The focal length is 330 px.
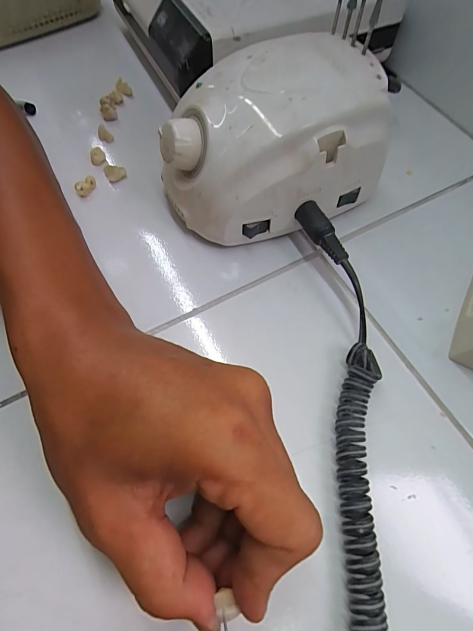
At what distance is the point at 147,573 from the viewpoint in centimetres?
12.3

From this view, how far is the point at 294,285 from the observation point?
22.9 centimetres

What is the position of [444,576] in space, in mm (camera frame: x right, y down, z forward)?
(100, 126, 161)

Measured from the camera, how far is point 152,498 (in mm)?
125

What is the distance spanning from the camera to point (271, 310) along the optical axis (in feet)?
0.73

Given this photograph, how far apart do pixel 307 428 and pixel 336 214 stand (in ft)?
0.50

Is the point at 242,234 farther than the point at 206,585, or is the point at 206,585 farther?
the point at 242,234

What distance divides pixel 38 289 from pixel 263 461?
12.6 cm

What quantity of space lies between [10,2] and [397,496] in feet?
1.71

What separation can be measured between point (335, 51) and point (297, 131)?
6.6cm

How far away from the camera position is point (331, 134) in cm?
19.1

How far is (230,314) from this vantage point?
222 mm

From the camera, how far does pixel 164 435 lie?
11.0 centimetres

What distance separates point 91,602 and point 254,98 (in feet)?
0.88

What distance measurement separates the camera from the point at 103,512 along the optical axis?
12.1cm

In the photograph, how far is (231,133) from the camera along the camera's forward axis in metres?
0.19

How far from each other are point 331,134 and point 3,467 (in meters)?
0.25

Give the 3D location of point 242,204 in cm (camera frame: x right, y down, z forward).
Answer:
(0.4, -6.8, 20.5)

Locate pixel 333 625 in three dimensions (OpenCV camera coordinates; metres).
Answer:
(0.044, 0.140, 0.152)

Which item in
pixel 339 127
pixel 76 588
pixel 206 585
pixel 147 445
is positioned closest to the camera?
pixel 147 445

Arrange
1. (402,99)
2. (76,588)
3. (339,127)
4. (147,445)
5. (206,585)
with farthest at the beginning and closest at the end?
(402,99) > (339,127) > (76,588) > (206,585) > (147,445)

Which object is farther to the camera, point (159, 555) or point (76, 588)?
point (76, 588)

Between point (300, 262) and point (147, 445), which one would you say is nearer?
point (147, 445)
